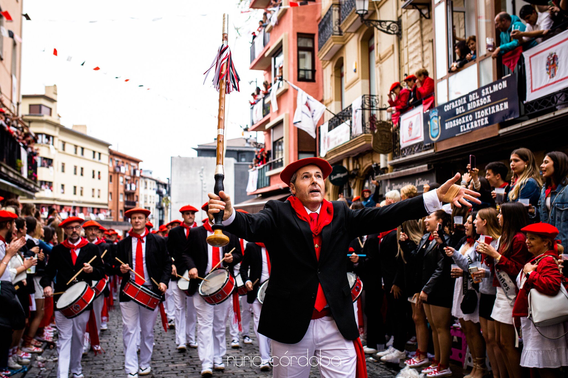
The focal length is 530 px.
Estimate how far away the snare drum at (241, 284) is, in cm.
912.5
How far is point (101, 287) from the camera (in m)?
7.898
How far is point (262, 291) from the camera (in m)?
7.375
